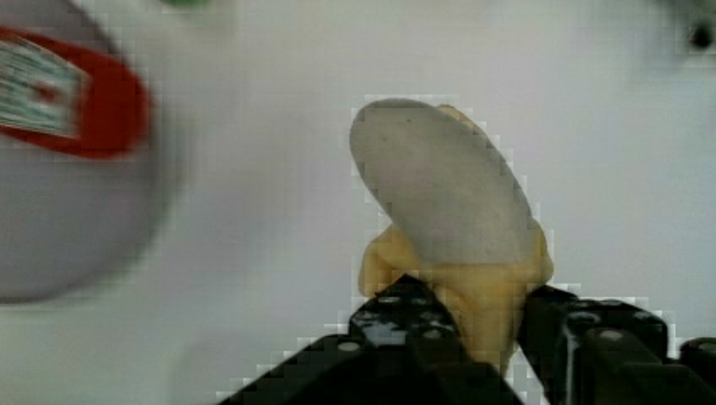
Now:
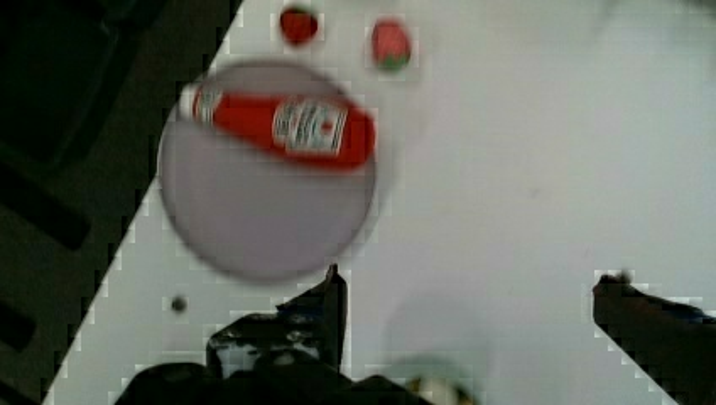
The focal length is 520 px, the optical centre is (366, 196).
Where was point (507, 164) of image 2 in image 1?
out of view
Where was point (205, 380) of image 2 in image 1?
on the gripper
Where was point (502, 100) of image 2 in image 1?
out of view
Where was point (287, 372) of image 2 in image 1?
on the gripper
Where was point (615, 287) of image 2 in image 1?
on the gripper
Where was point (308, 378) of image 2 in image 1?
on the gripper
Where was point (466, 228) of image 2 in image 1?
out of view
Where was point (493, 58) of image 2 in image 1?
out of view
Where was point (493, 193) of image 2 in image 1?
out of view
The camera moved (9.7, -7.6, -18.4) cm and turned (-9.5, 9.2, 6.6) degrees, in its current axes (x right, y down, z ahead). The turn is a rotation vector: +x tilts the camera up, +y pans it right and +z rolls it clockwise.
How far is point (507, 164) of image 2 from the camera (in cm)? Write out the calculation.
Same point in image 1: out of view, so can't triangulate
Depth by eye ≈ 60.4 cm
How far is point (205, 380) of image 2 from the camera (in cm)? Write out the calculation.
Same point in image 1: it moves with the camera, so can't triangulate
Depth by eye ≈ 9.4 cm
